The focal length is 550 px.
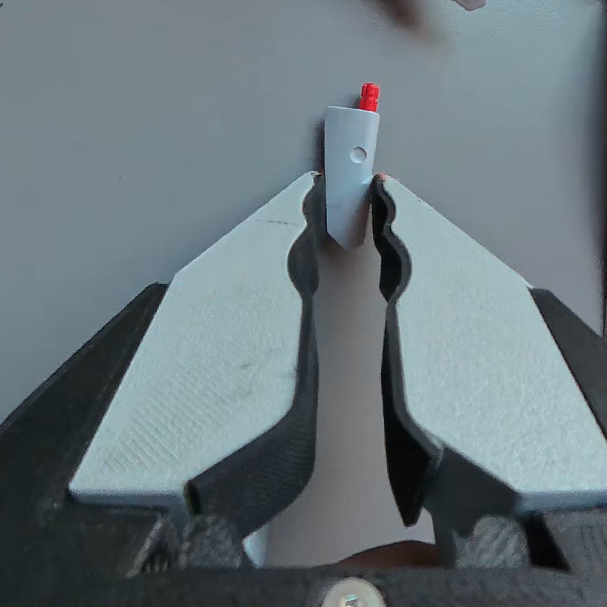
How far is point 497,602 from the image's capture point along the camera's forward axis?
5.3 cm

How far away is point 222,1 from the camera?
0.453 ft

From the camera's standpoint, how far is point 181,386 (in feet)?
0.27

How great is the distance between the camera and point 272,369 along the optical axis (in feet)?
0.27

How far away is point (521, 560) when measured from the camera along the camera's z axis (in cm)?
6.0

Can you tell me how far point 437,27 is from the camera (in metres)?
0.15

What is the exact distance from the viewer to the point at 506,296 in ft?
0.30

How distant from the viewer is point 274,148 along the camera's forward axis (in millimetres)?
147
